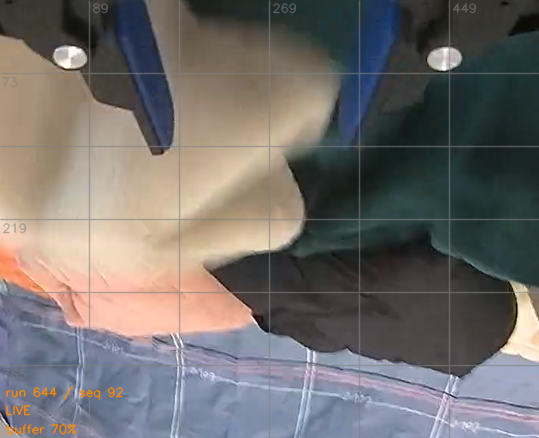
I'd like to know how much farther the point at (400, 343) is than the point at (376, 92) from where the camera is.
29.5 centimeters
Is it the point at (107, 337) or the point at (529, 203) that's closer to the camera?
the point at (529, 203)
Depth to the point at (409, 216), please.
29.9 centimeters
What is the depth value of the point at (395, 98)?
9.2 centimeters
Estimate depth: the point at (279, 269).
37.3 centimeters
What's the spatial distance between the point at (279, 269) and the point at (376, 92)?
29.2 centimeters
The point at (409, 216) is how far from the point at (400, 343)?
14.3 centimeters
